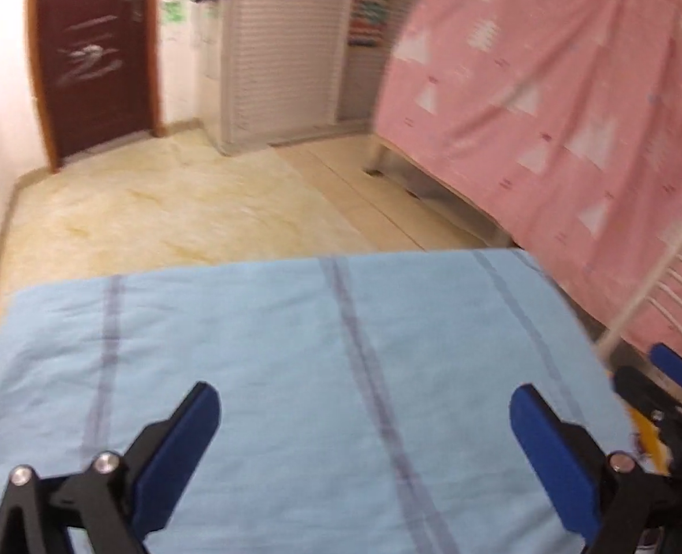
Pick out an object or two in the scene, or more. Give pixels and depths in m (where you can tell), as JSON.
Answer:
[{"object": "yellow bin", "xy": [651, 441]}, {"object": "light blue cloth", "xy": [300, 401], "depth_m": 0.231}]

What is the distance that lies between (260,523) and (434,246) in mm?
1537

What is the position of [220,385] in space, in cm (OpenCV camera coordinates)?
(-8.5, 7.4, 23.0)

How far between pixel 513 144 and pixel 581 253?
516mm

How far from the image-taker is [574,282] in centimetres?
114.1

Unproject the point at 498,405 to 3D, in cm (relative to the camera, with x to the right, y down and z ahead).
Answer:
(12.1, 9.8, 24.3)

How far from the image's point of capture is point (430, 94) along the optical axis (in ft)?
4.833

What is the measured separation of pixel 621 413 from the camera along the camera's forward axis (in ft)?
0.779

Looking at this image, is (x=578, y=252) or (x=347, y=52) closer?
(x=578, y=252)

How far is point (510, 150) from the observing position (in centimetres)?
127.5

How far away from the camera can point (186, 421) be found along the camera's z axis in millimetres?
88

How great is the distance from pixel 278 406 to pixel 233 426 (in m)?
0.034

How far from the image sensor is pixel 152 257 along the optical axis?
135.0 centimetres

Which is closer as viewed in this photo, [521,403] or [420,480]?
[521,403]

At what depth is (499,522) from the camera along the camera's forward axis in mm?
173

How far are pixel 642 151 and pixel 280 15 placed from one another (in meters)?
1.841

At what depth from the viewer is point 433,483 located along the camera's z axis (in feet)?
0.641
